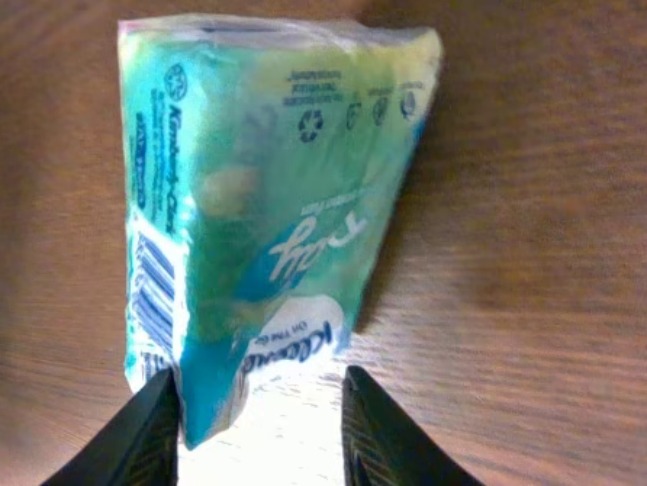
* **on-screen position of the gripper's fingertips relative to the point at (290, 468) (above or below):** above
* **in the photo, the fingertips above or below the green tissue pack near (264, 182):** below
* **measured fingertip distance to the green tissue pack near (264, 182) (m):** 0.047
